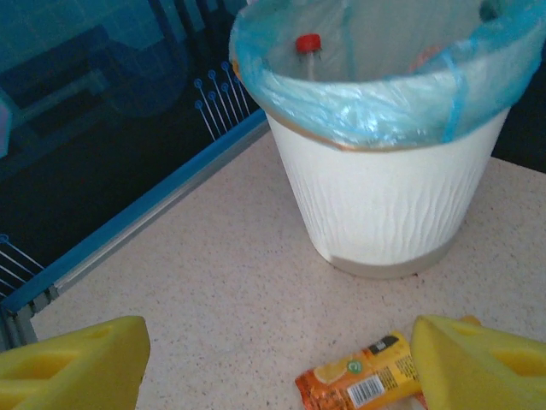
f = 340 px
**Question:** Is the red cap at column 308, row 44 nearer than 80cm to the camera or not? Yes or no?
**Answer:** yes

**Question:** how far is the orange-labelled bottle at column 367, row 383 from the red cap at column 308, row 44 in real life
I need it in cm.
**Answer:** 37.8

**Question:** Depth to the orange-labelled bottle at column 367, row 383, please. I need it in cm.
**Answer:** 32.2

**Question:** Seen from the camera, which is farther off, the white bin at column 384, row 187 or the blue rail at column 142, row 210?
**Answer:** blue rail

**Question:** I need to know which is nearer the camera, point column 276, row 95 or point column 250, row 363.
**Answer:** point column 276, row 95

